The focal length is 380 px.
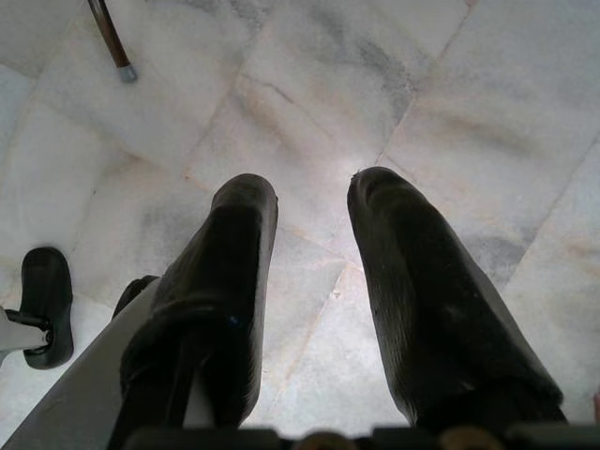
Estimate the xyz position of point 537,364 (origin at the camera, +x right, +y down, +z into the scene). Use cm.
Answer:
(4.6, 2.8, 7.3)

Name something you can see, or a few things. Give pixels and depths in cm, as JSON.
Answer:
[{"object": "floor", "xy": [376, 85], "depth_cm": 65.8}]

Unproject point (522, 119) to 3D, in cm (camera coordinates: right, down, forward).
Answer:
(40.1, -18.2, 68.3)

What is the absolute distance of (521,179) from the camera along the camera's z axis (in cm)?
68.6

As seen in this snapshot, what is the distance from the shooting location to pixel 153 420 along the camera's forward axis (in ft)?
0.218

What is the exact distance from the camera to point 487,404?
7.0 centimetres

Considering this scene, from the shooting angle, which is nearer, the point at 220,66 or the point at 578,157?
the point at 220,66

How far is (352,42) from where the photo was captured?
0.654 metres

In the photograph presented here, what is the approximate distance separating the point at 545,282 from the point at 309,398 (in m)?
0.476

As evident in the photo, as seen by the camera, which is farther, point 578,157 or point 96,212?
point 578,157

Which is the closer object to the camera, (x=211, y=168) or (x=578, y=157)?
(x=211, y=168)

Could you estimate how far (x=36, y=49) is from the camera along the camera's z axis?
611 mm

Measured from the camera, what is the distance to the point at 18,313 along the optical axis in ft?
1.877

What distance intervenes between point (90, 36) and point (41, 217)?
30.5cm

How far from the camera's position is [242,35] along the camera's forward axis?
2.094ft

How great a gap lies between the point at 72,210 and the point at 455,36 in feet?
2.349

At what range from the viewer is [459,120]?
2.204ft

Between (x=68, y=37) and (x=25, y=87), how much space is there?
0.105 meters
